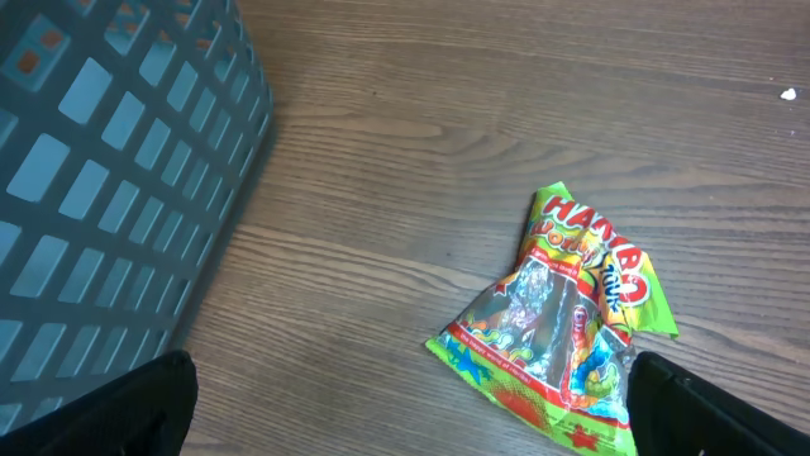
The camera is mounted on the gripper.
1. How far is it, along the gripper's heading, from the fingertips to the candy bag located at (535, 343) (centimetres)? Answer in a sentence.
The approach-axis offset between the TCP and the candy bag located at (535, 343) is 13.5 centimetres.
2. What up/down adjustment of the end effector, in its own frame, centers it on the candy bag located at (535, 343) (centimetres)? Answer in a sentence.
The up/down move of the end effector in its own frame that lines it up with the candy bag located at (535, 343) is 11.1 centimetres down.
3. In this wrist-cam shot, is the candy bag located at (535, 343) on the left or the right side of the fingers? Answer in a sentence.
The candy bag located at (535, 343) is positioned to the gripper's right.
